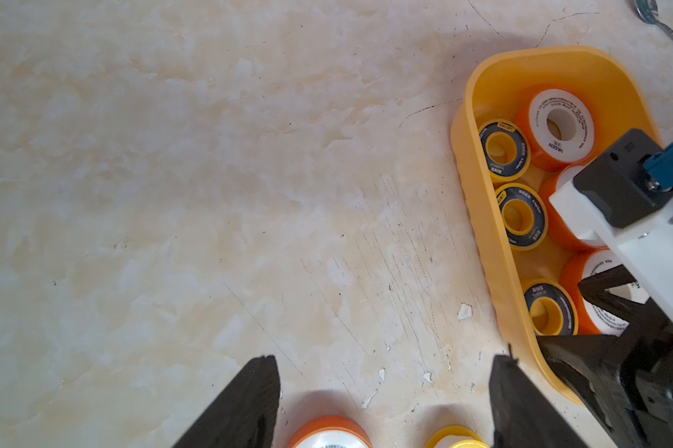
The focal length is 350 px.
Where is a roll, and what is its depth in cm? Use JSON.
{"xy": [554, 122], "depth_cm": 33.1}
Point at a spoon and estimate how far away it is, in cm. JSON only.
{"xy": [648, 12], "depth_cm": 39.8}
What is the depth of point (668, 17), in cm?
41.3
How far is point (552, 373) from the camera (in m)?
0.218
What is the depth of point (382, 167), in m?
0.304
